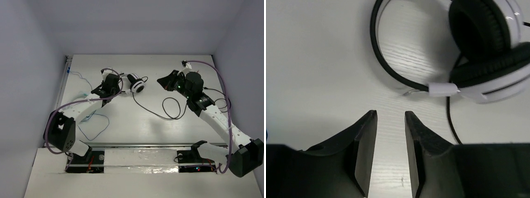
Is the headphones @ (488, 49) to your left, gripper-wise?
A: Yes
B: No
B

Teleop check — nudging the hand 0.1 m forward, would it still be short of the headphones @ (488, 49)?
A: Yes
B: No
B

